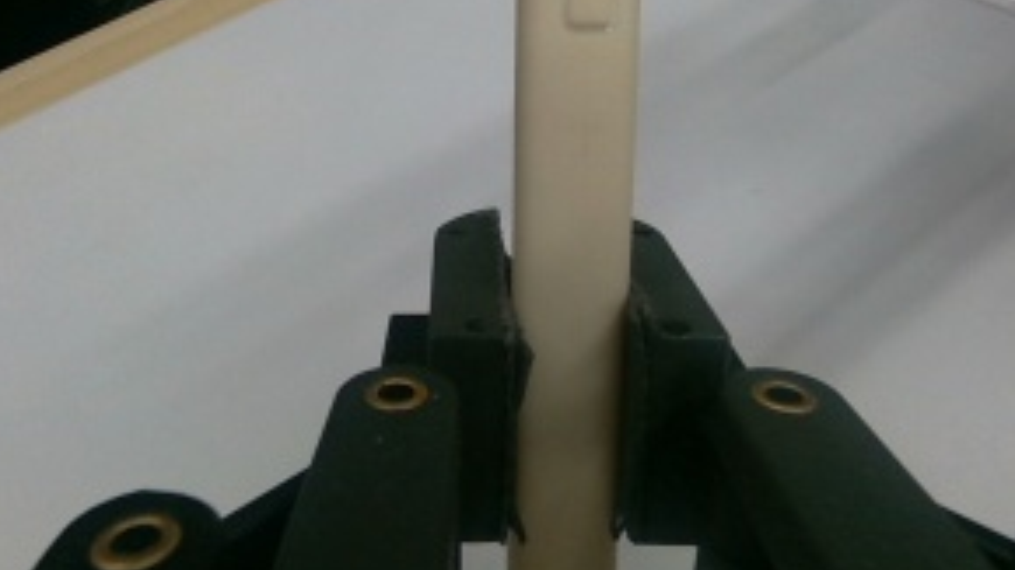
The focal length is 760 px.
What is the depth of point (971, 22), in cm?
29.5
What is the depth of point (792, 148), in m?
0.263
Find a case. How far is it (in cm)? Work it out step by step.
Position in the image: (579, 159)
Endpoints: (515, 226), (627, 228)
Size in the image = sqrt((627 - 515)**2 + (228 - 226)**2) = 112 px
Physical size ~ 1.2 cm
Depth = focal length * physical size / size in the image = 760 * 1.2 / 112 = 8.1 cm
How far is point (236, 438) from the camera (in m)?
0.220
